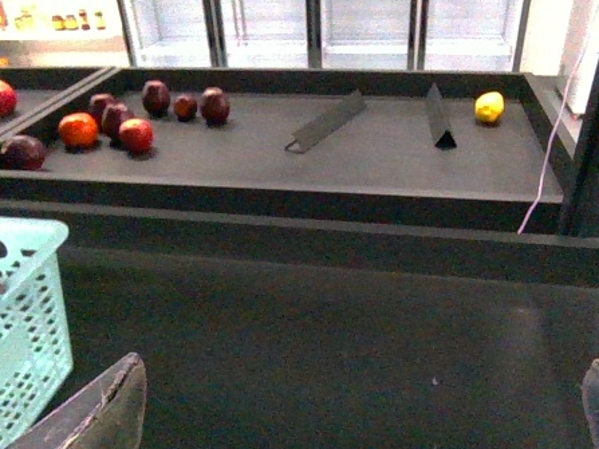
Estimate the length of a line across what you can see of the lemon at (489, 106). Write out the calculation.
True size ≈ 8.4 cm
Edges: (489, 91), (489, 125)
Size in the image = 125 - 91 = 34 px
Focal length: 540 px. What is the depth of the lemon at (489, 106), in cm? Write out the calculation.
Distance = focal length × true size / size in the image = 540 × 8.4 / 34 = 133.4 cm
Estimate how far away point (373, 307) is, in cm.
76.1
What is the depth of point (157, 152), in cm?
125.1
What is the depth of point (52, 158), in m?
1.23
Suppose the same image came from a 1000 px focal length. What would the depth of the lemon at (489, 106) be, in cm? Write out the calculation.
Distance = focal length × true size / size in the image = 1000 × 8.4 / 34 = 247.1 cm
